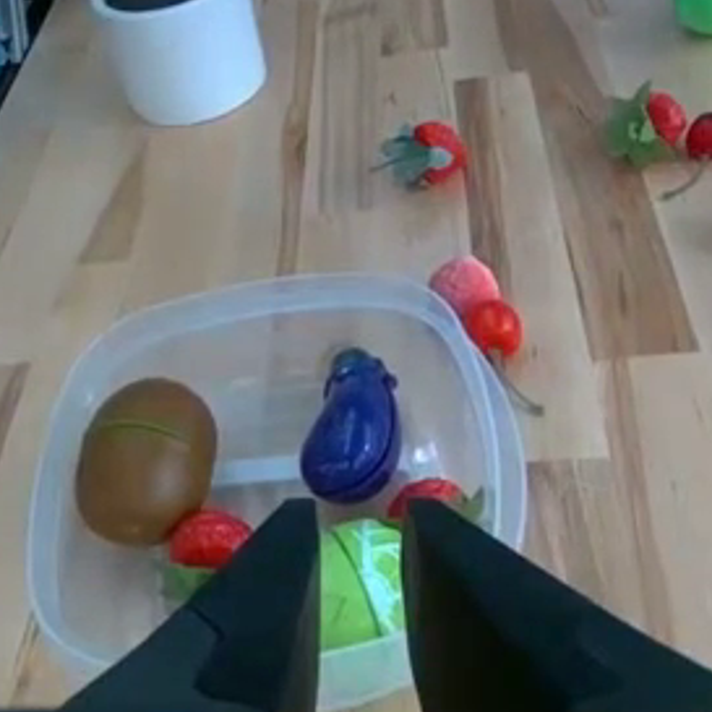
Suppose a bug flipped the camera feed horizontally. Would the purple eggplant then show up to the left or right of the red strawberry at (207, 538)?
Left.
Cropping away the half of the image with the red strawberry at (207, 538), which half would be kept, left or right?
Right.
